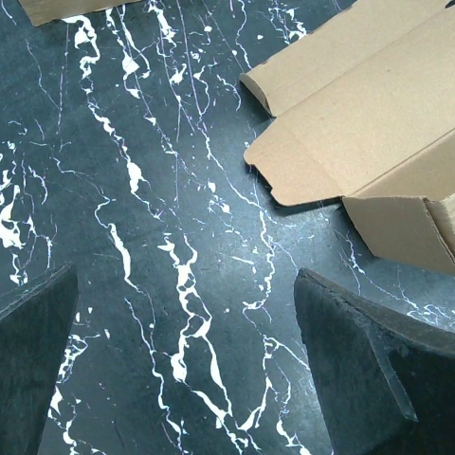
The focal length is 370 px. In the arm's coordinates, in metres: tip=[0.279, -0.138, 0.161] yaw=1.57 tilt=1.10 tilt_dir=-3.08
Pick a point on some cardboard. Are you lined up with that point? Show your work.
Cardboard: pixel (383, 99)
Going straight down, the gripper lands at: (208, 295)
Offset right in the picture ≈ 0.147 m
Offset up in the picture ≈ 0.160 m
Picture right, in the arm's axes = (cos(yaw), sin(yaw)) = (cos(1.57), sin(1.57)) = (0.001, 1.000)
Picture up, in the arm's axes = (-sin(yaw), cos(yaw)) = (-1.000, 0.001)
Move = offset right · picture right + offset up · picture up = 0.147 · (0.001, 1.000) + 0.160 · (-1.000, 0.001) = (-0.160, 0.147) m
New position = tip + move = (0.279, -0.138) + (-0.160, 0.147) = (0.119, 0.009) m
Distance to move = √((-0.160)² + 0.147²) = 0.217 m
Lined up (within 0.02 m)? 0.217 ≥ 0.02, so no
